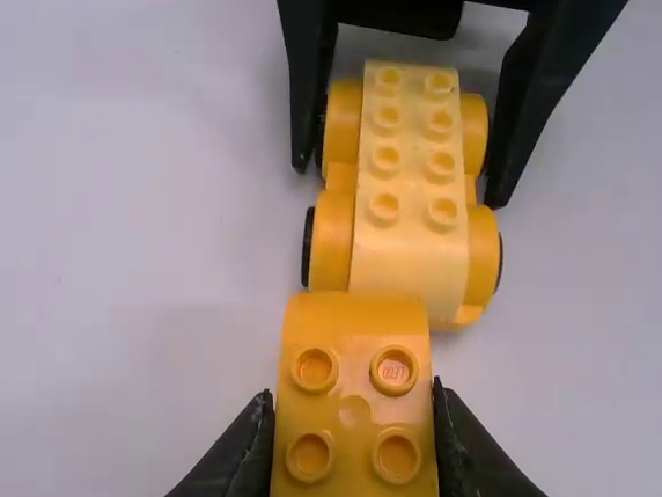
<question>What depth would a depth sensor at the camera report for the point at [138, 476]? Measure in cm.</question>
<answer>About 13.1 centimeters</answer>
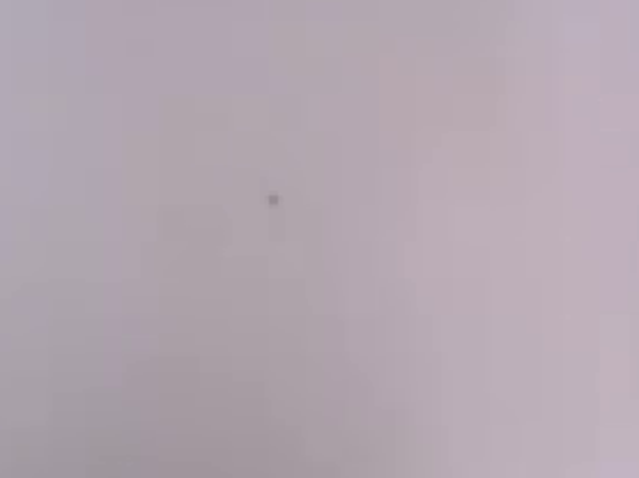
<question>What depth would a depth sensor at the camera report for the point at [449, 378]? Measure in cm.</question>
<answer>About 27.2 centimeters</answer>
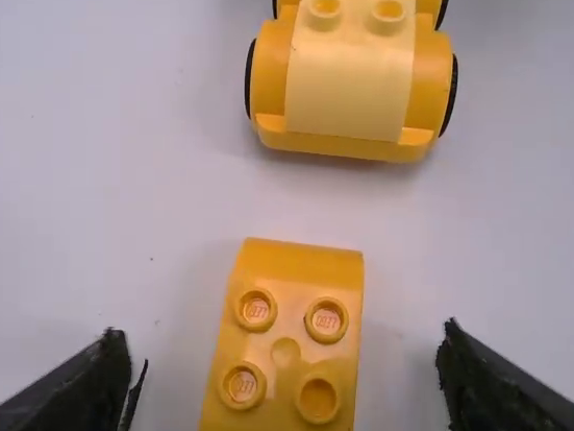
<question>What depth would a depth sensor at the camera report for the point at [129, 217]? Measure in cm.</question>
<answer>About 13.0 centimeters</answer>
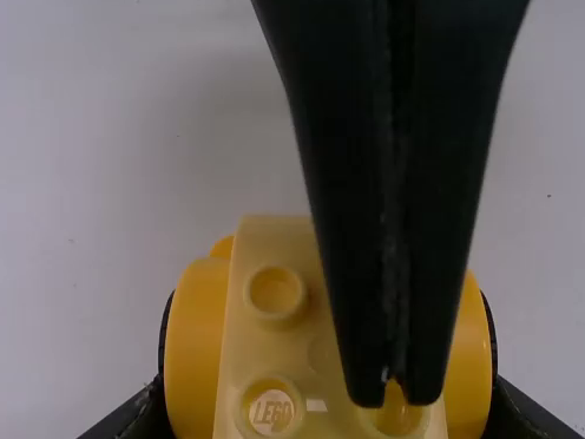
<question>What depth would a depth sensor at the camera report for the point at [289, 355]? Measure in cm.</question>
<answer>About 6.7 centimeters</answer>
